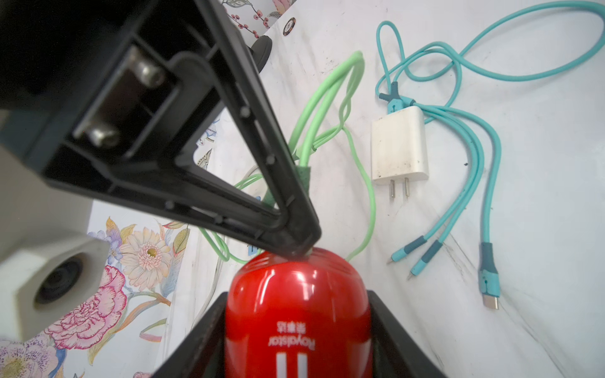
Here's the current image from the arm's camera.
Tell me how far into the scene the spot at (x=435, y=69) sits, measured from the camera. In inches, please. Close to 8.4 inches.
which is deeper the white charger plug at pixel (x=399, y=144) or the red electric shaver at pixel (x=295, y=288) The white charger plug is further away.
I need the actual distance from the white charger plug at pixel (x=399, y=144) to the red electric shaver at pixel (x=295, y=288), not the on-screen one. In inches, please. roughly 6.4 inches
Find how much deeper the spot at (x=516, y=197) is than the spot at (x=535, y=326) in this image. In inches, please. That's about 0.8 inches.
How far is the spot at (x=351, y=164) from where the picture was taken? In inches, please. The depth is 10.0 inches.
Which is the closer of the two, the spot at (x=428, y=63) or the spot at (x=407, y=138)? Closer: the spot at (x=407, y=138)
